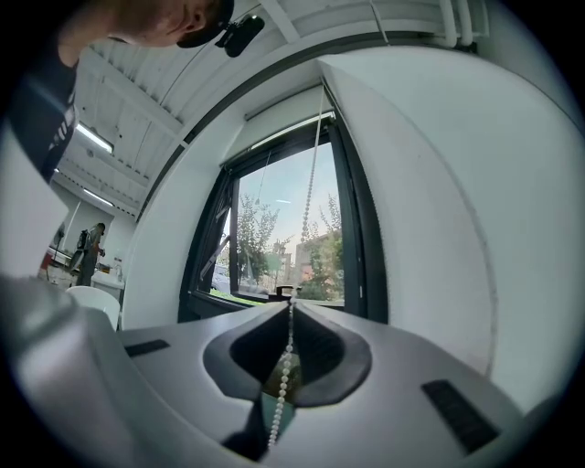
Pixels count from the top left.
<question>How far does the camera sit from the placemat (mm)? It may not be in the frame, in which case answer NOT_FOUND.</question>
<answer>NOT_FOUND</answer>
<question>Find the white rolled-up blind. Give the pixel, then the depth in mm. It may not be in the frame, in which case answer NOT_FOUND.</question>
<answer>column 274, row 123, 698mm</answer>
